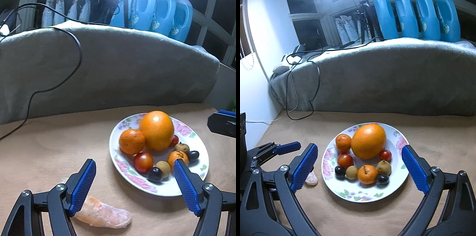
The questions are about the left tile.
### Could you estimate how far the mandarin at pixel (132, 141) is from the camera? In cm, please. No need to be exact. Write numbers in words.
Nineteen centimetres.

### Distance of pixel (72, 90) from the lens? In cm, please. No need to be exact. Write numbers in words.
Twenty-six centimetres.

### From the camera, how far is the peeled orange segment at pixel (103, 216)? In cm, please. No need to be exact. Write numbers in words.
Twelve centimetres.

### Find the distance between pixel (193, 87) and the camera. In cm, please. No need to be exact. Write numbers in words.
Thirty-five centimetres.

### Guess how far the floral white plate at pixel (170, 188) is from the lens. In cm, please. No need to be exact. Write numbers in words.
Fifteen centimetres.

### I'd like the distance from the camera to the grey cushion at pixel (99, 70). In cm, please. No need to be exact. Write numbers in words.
Twenty-five centimetres.

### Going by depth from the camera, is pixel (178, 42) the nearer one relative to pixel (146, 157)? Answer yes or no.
No.

